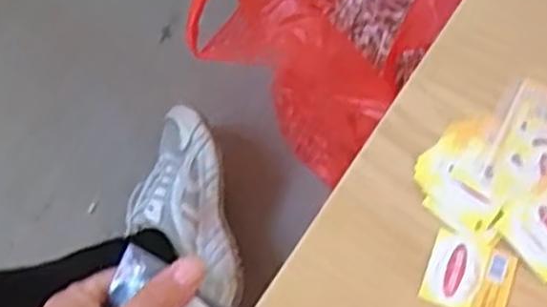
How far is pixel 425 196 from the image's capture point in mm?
408

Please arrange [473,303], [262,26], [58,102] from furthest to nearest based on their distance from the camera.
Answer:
[58,102]
[262,26]
[473,303]

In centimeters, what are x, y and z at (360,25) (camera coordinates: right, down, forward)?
(10.4, -15.4, 91.8)

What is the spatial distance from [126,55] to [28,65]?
128 millimetres

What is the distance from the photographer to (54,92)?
0.985 m

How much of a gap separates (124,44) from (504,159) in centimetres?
71.5

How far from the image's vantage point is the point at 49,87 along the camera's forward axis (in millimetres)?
985

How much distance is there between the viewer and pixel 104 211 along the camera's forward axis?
3.119 feet

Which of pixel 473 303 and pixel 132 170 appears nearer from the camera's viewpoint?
pixel 473 303

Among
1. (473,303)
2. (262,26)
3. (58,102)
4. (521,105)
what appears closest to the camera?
(473,303)

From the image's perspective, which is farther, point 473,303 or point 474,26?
point 474,26

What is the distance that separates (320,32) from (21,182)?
0.422 meters

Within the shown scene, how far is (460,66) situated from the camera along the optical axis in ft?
1.433

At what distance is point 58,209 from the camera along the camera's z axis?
95.4cm

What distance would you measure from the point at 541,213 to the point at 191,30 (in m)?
0.545

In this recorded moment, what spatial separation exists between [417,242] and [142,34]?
0.728 metres

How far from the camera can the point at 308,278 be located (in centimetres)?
38.7

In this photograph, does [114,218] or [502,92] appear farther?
[114,218]

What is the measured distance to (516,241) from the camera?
0.399 meters

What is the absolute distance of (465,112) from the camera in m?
0.425

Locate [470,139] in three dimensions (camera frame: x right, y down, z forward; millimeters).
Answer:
(108, -8, 418)

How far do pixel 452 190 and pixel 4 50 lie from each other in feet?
2.502

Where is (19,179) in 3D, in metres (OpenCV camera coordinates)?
(-0.322, 0.033, 0.959)
